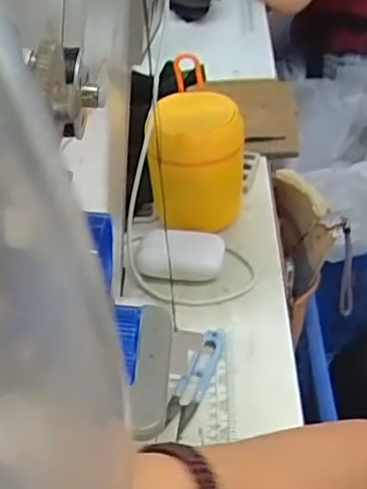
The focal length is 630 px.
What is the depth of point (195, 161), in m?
0.568
